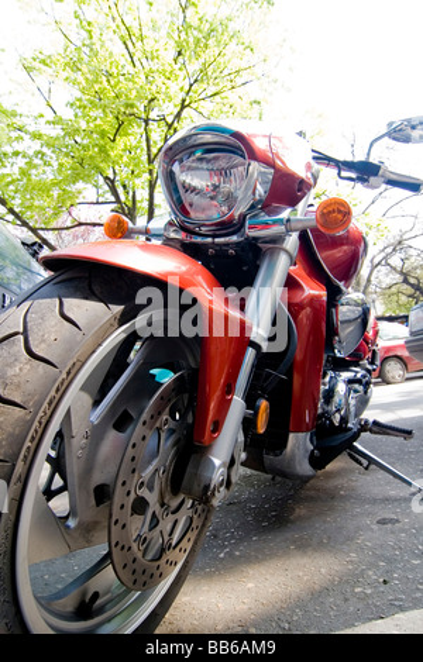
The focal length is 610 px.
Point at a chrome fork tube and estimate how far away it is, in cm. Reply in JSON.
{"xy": [261, 321], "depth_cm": 115.8}
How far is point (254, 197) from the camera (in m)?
1.199
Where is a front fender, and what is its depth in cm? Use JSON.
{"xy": [213, 311], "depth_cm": 101.9}
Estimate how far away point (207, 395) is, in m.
1.038
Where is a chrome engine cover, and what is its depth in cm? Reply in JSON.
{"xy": [344, 397], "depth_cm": 164.1}
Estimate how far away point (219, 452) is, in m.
1.054
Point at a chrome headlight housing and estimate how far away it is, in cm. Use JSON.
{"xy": [210, 180], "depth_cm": 119.3}
